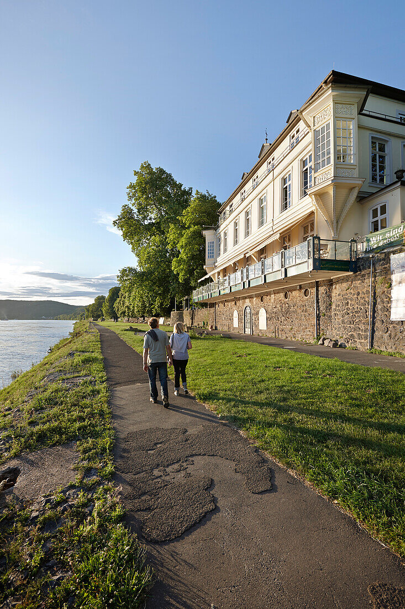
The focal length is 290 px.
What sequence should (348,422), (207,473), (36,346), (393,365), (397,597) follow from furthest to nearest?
(36,346) > (393,365) > (348,422) > (207,473) > (397,597)

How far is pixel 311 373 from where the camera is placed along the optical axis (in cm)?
800

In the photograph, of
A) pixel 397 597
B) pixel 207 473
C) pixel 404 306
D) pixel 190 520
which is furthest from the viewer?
pixel 404 306

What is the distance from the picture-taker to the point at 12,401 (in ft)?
25.4

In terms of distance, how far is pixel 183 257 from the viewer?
3303 cm

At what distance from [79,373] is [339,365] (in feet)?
26.9

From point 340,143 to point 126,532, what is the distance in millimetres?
17396

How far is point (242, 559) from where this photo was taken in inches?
87.3

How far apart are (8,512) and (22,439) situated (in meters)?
1.97

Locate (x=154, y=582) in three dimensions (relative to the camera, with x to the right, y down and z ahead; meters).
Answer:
(-0.34, 1.93, 2.04)

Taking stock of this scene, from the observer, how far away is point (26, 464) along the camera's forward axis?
12.7 feet

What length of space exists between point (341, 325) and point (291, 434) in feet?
38.4

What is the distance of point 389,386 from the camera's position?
21.5 feet

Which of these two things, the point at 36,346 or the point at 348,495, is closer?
the point at 348,495

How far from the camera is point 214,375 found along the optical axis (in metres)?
8.45

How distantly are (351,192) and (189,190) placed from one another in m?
28.9

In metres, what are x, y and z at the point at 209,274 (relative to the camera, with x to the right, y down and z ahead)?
(0.79, -3.58, 34.66)

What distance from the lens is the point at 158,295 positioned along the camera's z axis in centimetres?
3631

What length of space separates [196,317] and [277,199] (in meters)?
22.3

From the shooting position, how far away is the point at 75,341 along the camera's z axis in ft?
77.1

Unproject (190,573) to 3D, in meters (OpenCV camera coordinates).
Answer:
(-0.08, 1.95, 2.12)

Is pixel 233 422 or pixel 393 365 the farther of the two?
pixel 393 365
